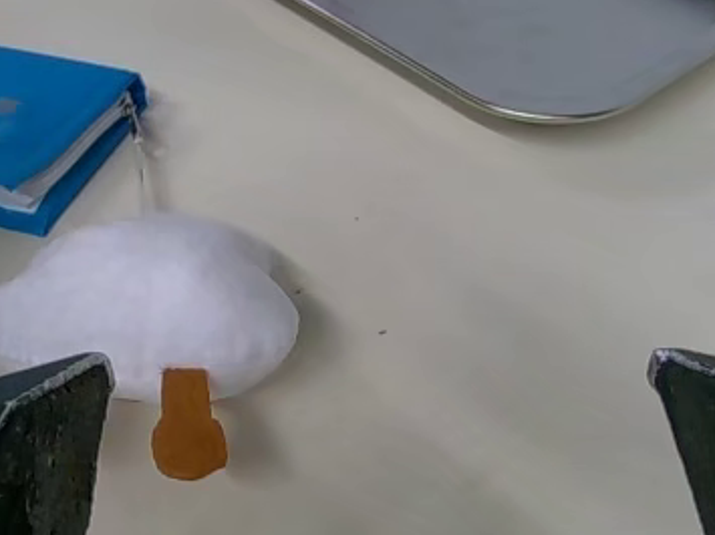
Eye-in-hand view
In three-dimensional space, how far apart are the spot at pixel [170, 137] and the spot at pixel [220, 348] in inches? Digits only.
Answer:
5.9
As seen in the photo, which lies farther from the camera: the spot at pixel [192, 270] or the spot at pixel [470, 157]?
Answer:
spot at pixel [470, 157]
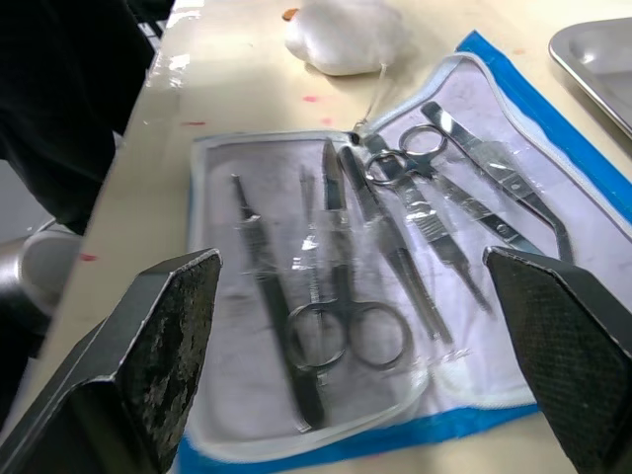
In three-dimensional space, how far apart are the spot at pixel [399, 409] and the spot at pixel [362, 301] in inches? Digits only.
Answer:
1.7
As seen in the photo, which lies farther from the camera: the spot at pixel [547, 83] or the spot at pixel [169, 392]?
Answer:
spot at pixel [547, 83]
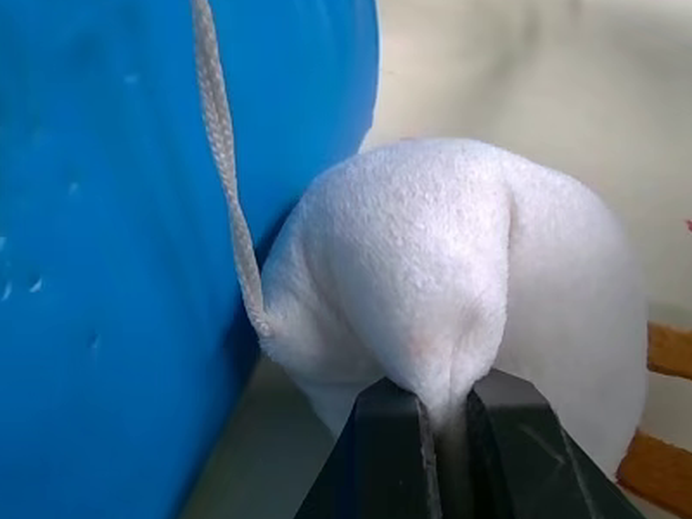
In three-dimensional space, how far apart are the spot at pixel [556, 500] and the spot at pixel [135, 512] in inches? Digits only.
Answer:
2.1
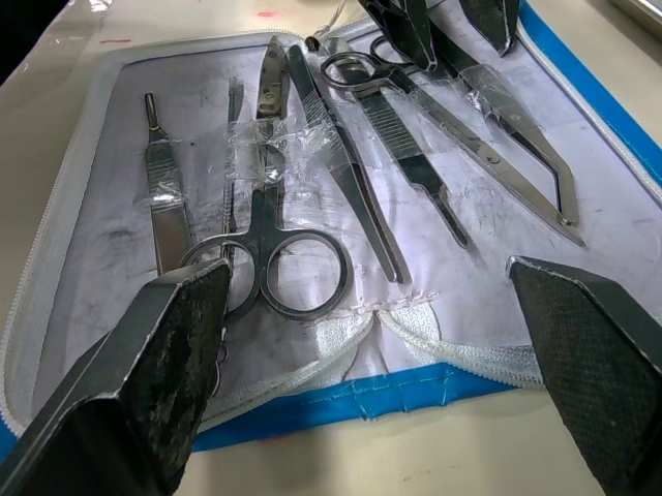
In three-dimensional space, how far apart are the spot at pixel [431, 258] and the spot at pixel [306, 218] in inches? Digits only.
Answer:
1.5
